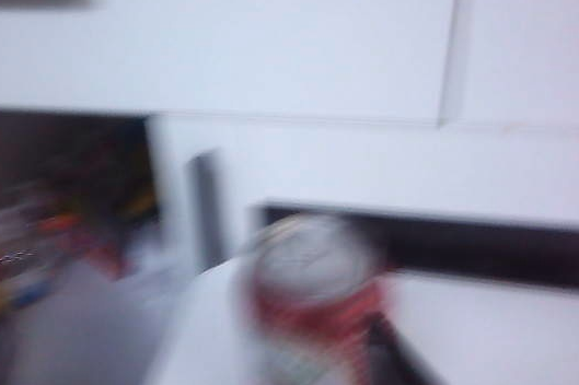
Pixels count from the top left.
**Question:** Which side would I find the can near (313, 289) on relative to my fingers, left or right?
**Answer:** right

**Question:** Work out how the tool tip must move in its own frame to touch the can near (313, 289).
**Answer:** Right by 0.038 meters / down by 0.078 meters / forward by 0.073 meters.

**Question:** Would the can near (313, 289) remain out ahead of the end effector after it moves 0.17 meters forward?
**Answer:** No.

